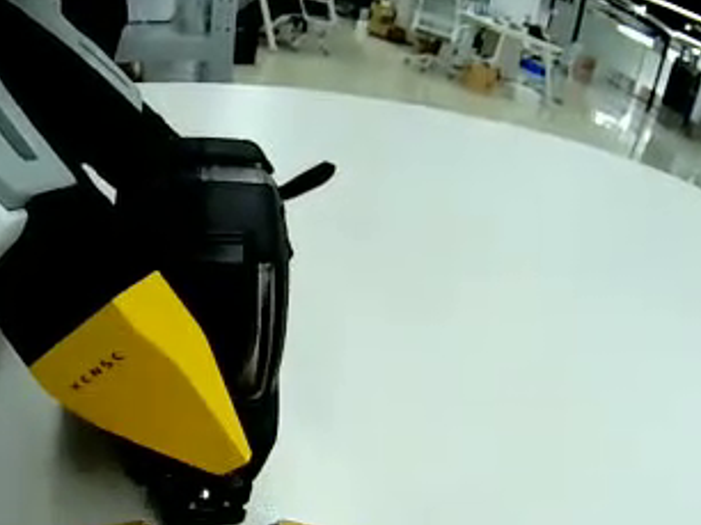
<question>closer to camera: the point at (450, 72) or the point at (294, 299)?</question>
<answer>The point at (294, 299).</answer>
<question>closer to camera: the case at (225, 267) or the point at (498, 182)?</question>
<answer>The case at (225, 267).</answer>
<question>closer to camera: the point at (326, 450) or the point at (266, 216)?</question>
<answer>The point at (266, 216).</answer>
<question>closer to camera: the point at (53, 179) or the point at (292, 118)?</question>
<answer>The point at (53, 179).</answer>
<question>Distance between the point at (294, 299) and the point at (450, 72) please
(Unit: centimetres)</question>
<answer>461.2cm.</answer>
